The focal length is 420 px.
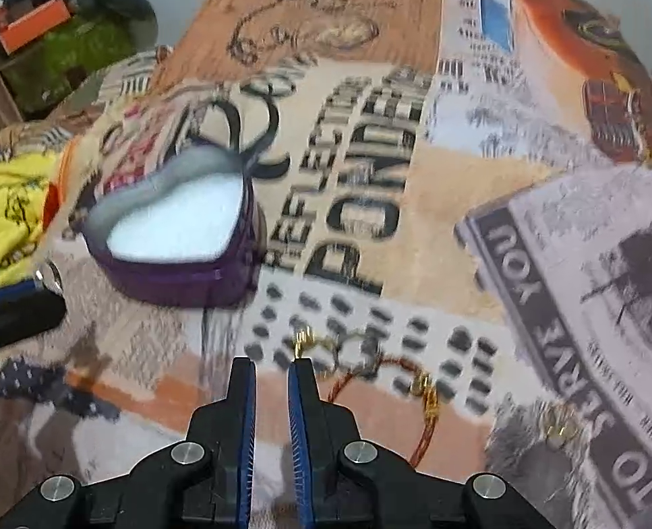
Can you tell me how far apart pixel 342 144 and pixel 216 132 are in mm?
98

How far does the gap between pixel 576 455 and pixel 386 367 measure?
3.91 inches

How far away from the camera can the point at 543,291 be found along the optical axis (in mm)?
197

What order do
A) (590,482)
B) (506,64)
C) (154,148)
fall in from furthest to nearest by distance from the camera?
(506,64) > (154,148) > (590,482)

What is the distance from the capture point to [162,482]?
0.065 meters

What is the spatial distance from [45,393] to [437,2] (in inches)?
27.64

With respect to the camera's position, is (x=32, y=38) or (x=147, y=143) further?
(x=32, y=38)

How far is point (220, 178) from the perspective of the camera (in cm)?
24.1

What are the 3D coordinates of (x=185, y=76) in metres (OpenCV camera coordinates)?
(-0.190, -0.267, 0.519)

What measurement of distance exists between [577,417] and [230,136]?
27.8 cm

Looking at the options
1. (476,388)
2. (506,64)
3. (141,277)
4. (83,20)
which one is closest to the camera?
(476,388)

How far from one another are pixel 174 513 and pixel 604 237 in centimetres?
24.5

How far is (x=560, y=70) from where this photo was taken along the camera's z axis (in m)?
0.446

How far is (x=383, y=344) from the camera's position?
0.192 meters

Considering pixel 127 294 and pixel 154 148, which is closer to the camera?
pixel 127 294

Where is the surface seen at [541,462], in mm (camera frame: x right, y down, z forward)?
(95, 82, 146)

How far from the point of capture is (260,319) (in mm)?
203

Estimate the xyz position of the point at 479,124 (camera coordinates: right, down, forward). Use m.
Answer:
(0.111, -0.098, 0.270)

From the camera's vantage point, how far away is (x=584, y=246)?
0.204 metres

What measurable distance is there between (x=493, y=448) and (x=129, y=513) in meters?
0.147

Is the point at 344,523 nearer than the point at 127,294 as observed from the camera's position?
Yes

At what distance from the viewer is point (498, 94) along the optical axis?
0.394 meters

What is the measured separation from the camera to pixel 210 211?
22.1cm
